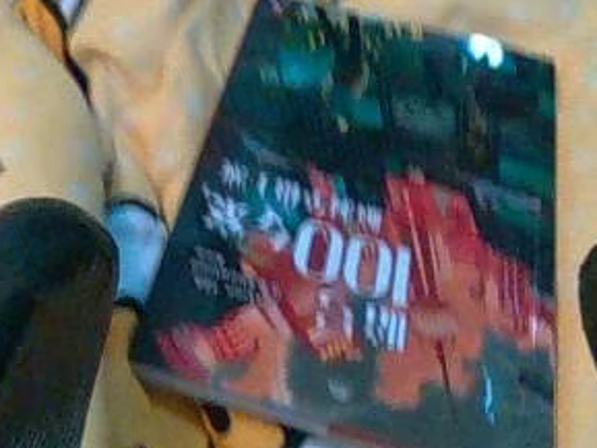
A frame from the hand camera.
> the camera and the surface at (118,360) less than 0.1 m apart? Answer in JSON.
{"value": false}
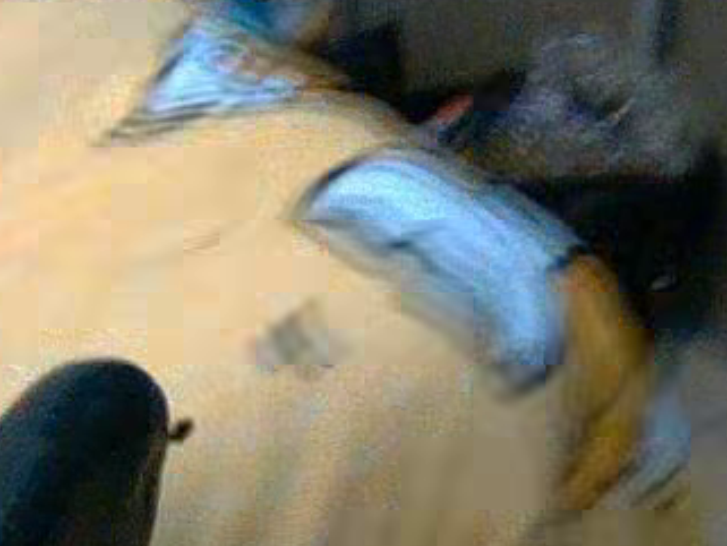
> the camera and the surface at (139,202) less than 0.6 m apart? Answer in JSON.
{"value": true}
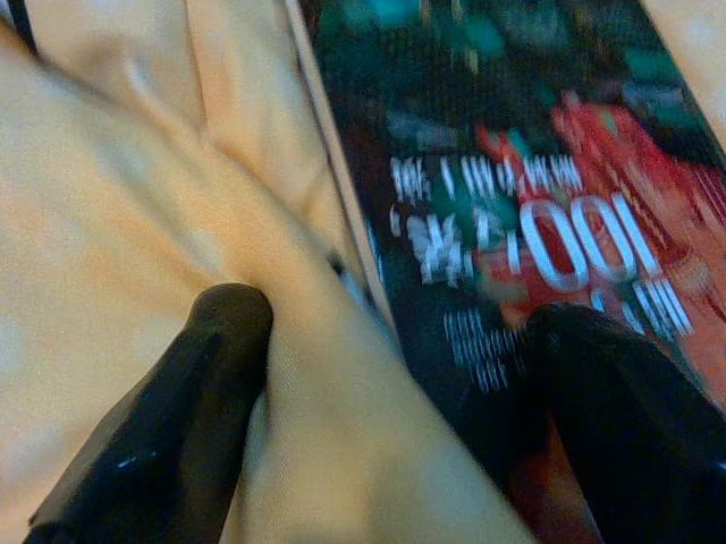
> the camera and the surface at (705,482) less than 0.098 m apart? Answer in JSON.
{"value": true}
